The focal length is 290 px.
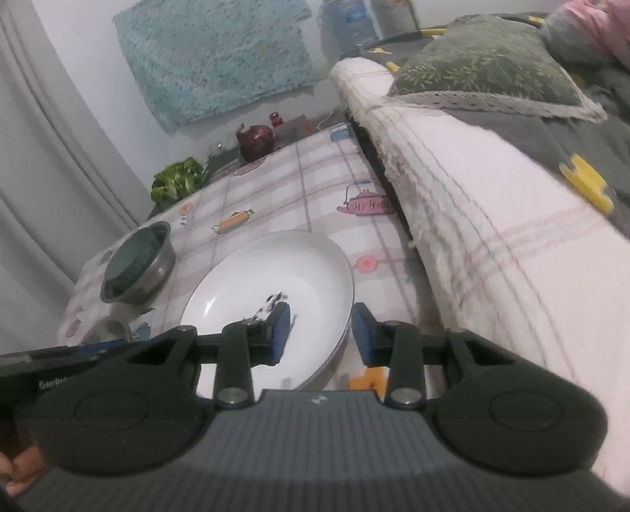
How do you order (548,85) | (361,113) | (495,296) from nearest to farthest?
1. (495,296)
2. (548,85)
3. (361,113)

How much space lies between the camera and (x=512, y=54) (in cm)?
28.2

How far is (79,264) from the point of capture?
1.279 metres

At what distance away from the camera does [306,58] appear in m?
1.740

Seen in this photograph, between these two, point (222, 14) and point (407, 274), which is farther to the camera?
point (222, 14)

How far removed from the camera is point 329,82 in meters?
1.892

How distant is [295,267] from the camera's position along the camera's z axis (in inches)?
11.78

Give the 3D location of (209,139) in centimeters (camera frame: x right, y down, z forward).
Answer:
(-85.5, -76.9, 207.0)

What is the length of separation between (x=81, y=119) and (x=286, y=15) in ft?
4.853

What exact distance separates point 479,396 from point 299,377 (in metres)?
0.184

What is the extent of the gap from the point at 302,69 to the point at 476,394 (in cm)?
211.6

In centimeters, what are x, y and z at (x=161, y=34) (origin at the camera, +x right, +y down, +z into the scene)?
(-112.6, -145.4, 147.4)

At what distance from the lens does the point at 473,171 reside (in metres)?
0.230

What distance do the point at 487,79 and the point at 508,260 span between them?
284mm

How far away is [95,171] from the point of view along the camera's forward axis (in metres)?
1.482

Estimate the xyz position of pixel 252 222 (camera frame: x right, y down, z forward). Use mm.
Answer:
(-97, -24, 414)

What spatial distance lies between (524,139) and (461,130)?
0.252 ft

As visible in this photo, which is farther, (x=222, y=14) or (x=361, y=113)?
(x=222, y=14)

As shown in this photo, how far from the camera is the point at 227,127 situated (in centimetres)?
202.7

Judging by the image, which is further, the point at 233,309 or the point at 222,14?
the point at 222,14

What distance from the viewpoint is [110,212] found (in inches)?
62.78

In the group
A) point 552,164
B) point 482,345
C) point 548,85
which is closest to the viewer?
point 482,345

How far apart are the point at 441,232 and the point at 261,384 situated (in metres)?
0.189
